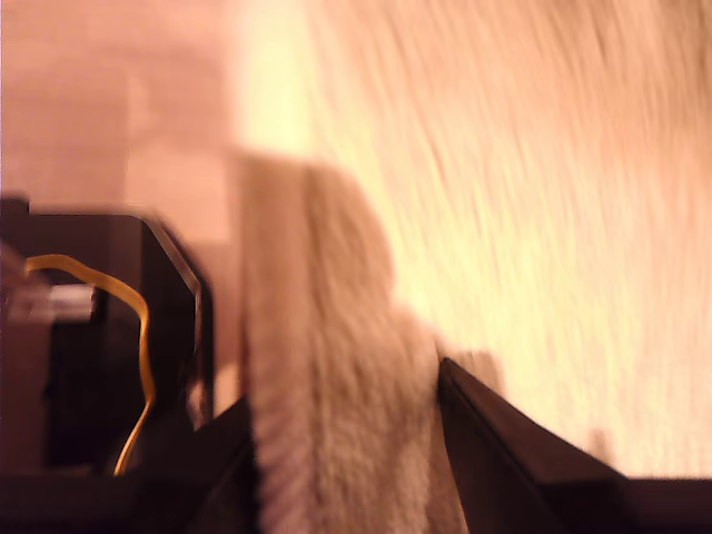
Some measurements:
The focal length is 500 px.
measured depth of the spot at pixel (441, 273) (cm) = 13.4
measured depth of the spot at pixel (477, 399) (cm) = 10.5
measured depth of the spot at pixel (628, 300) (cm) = 15.2
